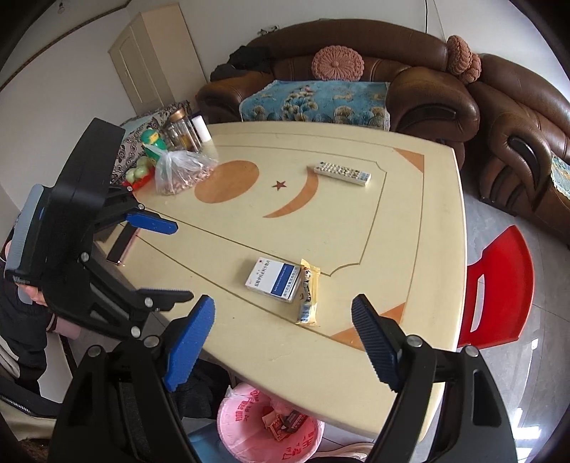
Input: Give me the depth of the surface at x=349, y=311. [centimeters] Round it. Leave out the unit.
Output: 32
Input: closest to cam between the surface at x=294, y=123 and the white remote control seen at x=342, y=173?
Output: white remote control seen at x=342, y=173
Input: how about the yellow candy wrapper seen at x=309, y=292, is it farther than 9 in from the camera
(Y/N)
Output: Y
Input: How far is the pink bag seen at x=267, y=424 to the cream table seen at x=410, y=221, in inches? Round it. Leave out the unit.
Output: 27
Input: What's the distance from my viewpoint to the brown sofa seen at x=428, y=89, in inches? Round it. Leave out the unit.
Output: 25
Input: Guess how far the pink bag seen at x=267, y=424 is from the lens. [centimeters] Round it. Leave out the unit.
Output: 49
